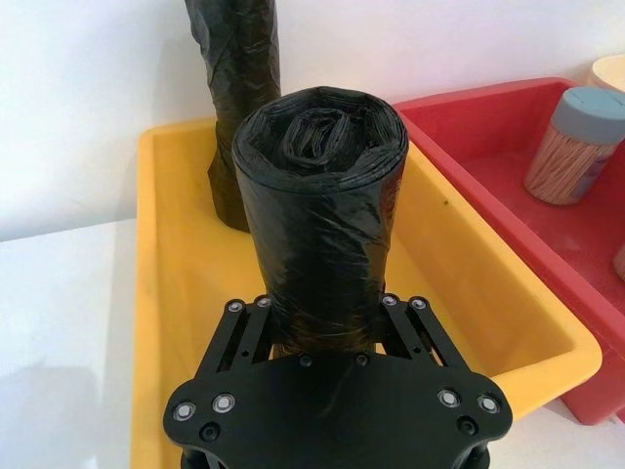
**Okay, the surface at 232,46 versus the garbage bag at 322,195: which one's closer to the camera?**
garbage bag at 322,195

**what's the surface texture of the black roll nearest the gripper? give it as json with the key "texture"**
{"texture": "wrinkled and shiny"}

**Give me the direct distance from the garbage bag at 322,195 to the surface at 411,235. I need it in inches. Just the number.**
7.9

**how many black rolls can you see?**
two black rolls

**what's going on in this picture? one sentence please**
a black gripper is at a roll of black plastic bags over a yellow bin, with a red bin holding a container of toothpicks next to it.

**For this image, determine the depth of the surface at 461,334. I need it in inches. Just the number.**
9.2

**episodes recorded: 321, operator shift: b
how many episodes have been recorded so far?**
321 episodes have been recorded so far.

